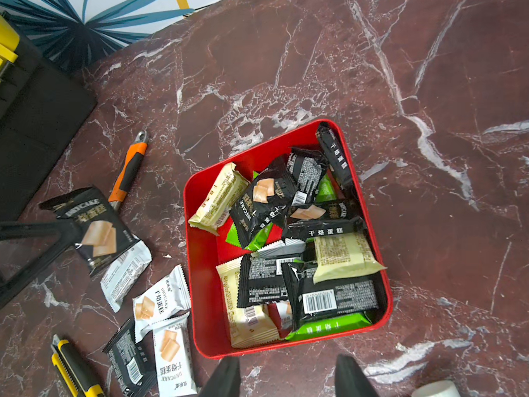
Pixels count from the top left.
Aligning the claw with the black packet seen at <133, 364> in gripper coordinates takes 190 mm to the left and 206 mm down.
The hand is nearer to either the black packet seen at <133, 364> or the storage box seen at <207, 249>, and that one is the storage box.
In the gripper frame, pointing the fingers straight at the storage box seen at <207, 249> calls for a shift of 94 mm to the left and 81 mm down.
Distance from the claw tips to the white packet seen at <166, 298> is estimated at 281 mm.
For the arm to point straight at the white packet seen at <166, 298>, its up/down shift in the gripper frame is 142 mm down.
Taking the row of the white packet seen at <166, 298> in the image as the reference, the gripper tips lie below it.
